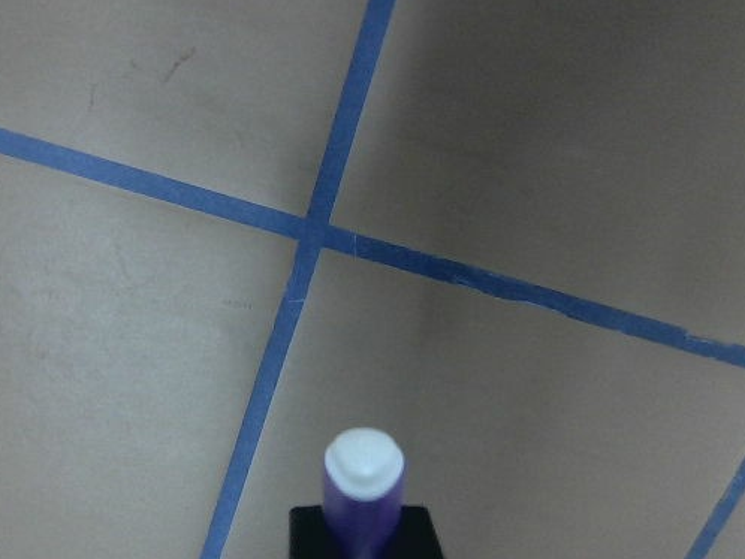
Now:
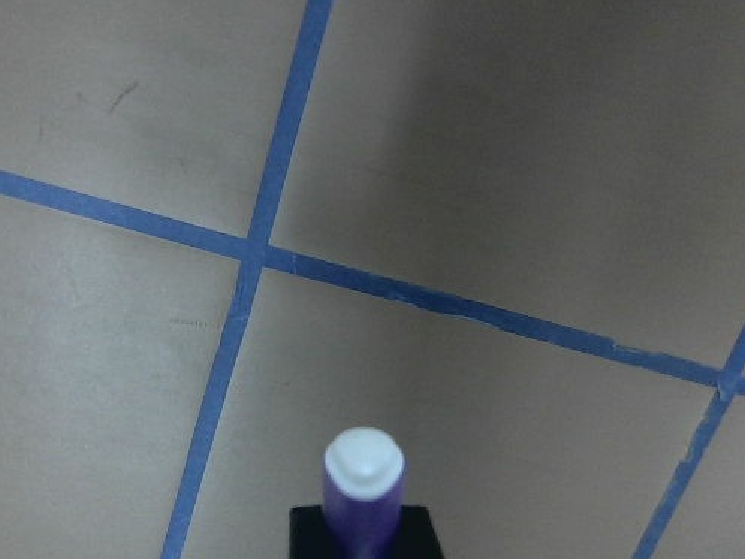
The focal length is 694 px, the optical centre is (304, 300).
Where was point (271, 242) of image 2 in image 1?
[331, 222]
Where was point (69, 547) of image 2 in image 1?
[112, 532]
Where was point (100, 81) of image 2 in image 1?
[156, 47]
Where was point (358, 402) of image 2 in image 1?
[415, 390]
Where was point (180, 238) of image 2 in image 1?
[235, 216]
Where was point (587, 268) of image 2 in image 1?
[663, 254]
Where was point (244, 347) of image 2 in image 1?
[298, 331]
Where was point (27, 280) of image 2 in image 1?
[74, 258]
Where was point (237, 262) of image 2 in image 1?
[294, 242]
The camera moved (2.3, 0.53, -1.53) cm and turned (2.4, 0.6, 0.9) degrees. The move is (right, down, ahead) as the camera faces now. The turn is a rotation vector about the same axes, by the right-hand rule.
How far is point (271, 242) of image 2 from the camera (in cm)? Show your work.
Match in image 1: (331, 222)
Lens distortion: small
With the camera's turn undone = (331, 222) rotated by (-2.4, -0.6, -0.9) degrees = (323, 251)
Shift in x = 323 − 271 = 52 px
Pixels from centre = 323 − 304 = 19 px
Depth = (focal length × move right − pixels from centre × move ahead) ÷ shift = (694 × 2.3 − 19 × (-1.53)) ÷ 52 = (1596.2 − (-29.07)) ÷ 52 = 1625.27 ÷ 52 = 31.3 cm
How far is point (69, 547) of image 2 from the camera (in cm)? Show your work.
Match in image 1: (112, 532)
Lens distortion: small
With the camera's turn undone = (112, 532) rotated by (-2.4, -0.6, -0.9) degrees = (105, 569)
Shift in x = 105 − 69 = 36 px
Pixels from centre = 105 − 304 = -199 px
Depth = (focal length × move right − pixels from centre × move ahead) ÷ shift = (694 × 2.3 − (-199) × (-1.53)) ÷ 36 = (1596.2 − 304.47) ÷ 36 = 1291.73 ÷ 36 = 35.9 cm
